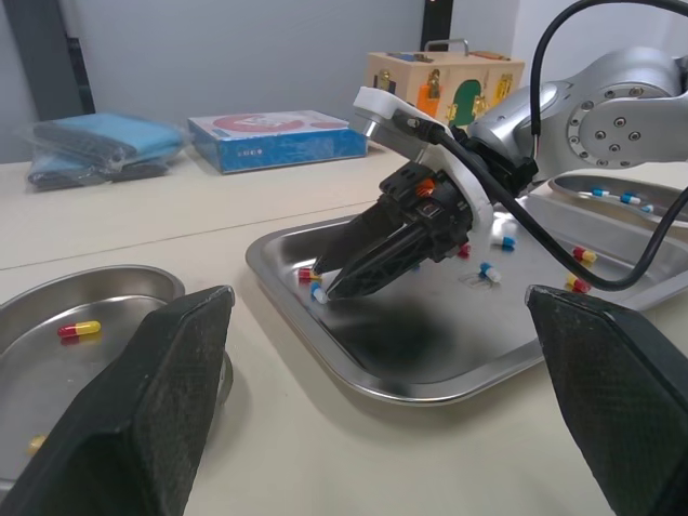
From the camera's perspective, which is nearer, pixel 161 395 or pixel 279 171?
pixel 161 395

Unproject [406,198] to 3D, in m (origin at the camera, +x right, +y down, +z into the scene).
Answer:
(0.038, -0.036, 0.259)

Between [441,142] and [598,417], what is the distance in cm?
17.9

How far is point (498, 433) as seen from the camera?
0.622 feet

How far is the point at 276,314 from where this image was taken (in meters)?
0.275

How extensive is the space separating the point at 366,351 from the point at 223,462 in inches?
3.89

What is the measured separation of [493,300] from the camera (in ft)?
0.970

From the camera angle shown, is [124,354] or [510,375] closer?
[124,354]

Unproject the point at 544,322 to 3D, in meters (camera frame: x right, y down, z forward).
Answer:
(0.045, 0.015, 0.095)

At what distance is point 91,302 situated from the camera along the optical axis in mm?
284

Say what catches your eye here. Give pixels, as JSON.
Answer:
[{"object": "tray", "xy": [431, 372]}]

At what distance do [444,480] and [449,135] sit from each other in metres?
0.170

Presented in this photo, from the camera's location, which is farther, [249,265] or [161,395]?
[249,265]

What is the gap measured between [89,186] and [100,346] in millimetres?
369

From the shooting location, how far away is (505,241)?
383 millimetres

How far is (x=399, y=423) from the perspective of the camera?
0.196m

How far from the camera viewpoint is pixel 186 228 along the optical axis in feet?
1.364

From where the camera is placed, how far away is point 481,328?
26.5cm
